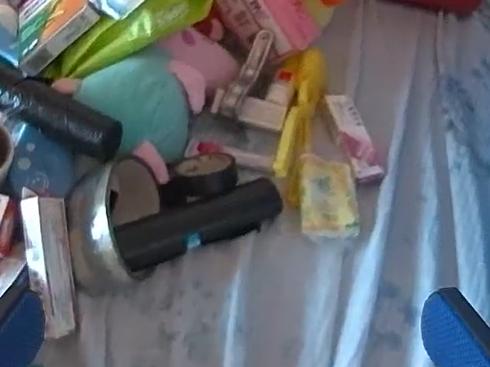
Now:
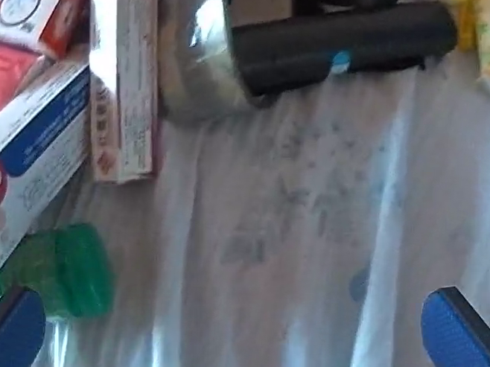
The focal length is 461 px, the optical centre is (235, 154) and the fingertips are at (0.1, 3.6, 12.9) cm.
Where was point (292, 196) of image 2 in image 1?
[169, 335]
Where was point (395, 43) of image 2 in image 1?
[233, 219]
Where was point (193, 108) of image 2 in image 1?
[97, 284]
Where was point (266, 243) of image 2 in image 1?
out of view
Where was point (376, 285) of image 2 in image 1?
out of view
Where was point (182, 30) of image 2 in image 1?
[84, 231]
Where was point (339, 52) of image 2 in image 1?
[191, 234]
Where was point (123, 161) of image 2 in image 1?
[57, 323]
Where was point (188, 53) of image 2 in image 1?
[89, 247]
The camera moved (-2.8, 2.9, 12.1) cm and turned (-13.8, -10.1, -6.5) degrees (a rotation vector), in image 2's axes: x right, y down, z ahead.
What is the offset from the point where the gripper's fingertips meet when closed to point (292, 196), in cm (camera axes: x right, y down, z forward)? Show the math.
Match in image 1: (169, 335)
Lens distortion: too large to triangulate
Estimated depth ≈ 22.4 cm
Right of the camera = (x − centre x) × depth ÷ focal length = (292 − 235) × 22.4 ÷ 461 = 2.8 cm
Down from the camera = (y − centre y) × depth ÷ focal length = (196 − 154) × 22.4 ÷ 461 = 2.0 cm
From the fingertips = (right, down, depth) − fingertips = (2.8, 2.0, 22.4) − (0.1, 3.6, 12.9) = (2.7, -1.6, 9.5) cm
Between the fingers? no
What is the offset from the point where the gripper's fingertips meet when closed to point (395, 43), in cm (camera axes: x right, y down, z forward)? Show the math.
Match in image 1: (233, 219)
Lens distortion: too large to triangulate
Estimated depth ≈ 24.3 cm
Right of the camera ≈ 9.0 cm
Down from the camera ≈ -6.2 cm
From the fingertips = (right, down, depth) − fingertips = (9.0, -6.2, 24.3) − (0.1, 3.6, 12.9) = (8.9, -9.8, 11.4) cm
Between the fingers? no
